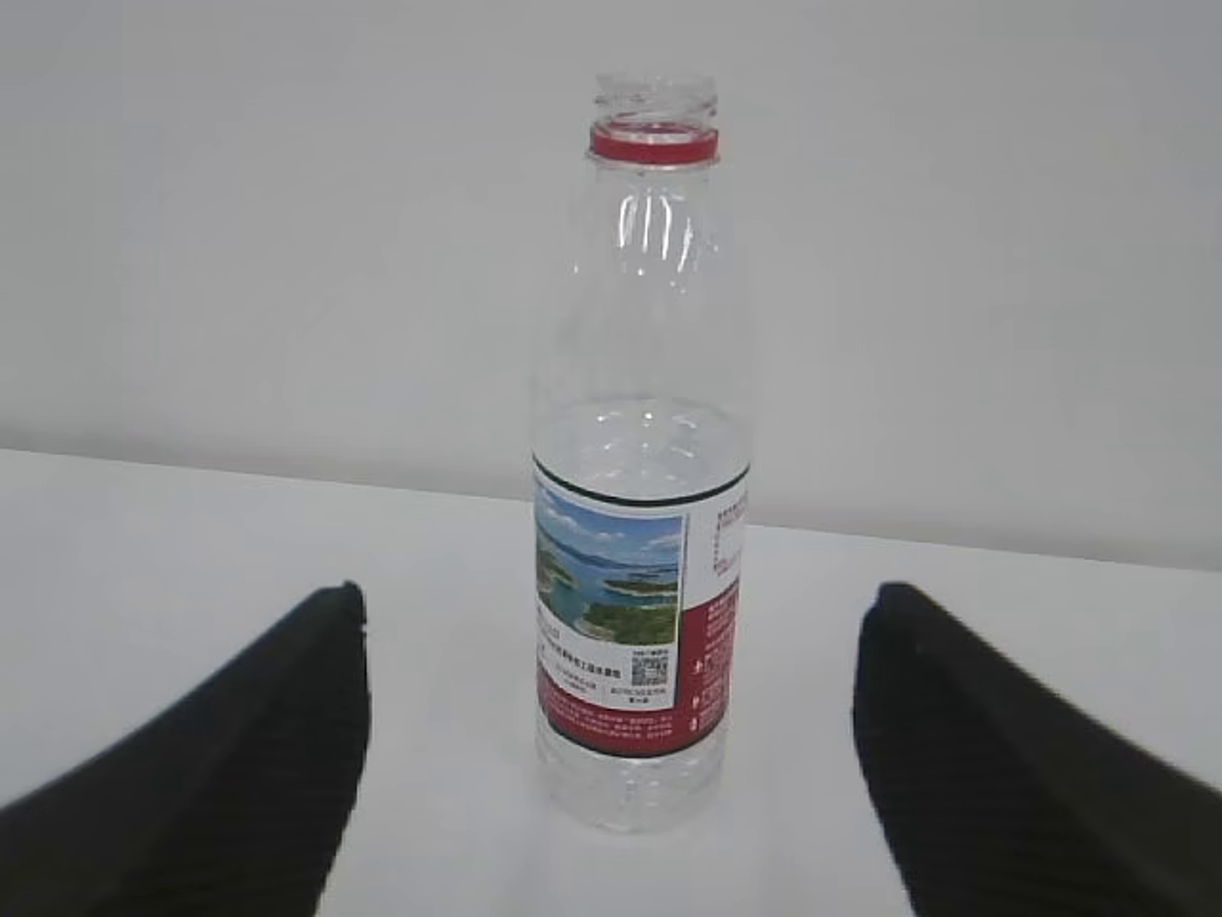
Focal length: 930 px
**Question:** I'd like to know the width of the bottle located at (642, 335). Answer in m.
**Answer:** roughly 0.058 m

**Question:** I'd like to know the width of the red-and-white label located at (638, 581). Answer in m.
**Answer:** roughly 0.058 m

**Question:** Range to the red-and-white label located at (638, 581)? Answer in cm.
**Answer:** The camera is 25.2 cm from the red-and-white label located at (638, 581).

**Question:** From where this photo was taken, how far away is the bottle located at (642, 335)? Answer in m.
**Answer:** I'd say 0.235 m.

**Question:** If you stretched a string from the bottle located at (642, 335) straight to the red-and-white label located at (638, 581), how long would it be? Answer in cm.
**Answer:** I get 6.7 cm.

